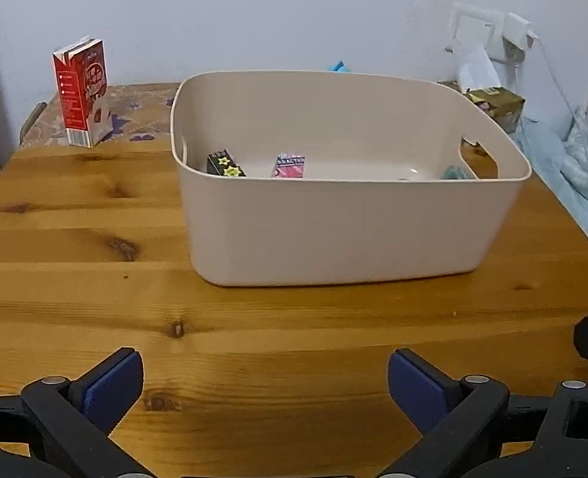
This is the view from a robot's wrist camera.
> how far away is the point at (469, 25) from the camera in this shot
By my estimate, the point at (469, 25) is 682 millimeters from the camera.
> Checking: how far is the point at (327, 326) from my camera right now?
The z-distance from the camera to the point at (327, 326) is 351 millimeters.
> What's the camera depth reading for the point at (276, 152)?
The estimated depth of the point at (276, 152) from the camera is 496 millimeters.
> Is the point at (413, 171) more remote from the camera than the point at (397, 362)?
yes
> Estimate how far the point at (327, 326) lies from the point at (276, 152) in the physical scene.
The vector from the point at (276, 152) to the point at (327, 326) has a length of 226 millimeters.
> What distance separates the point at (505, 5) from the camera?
Looking through the camera, the point at (505, 5) is about 660 millimeters away.
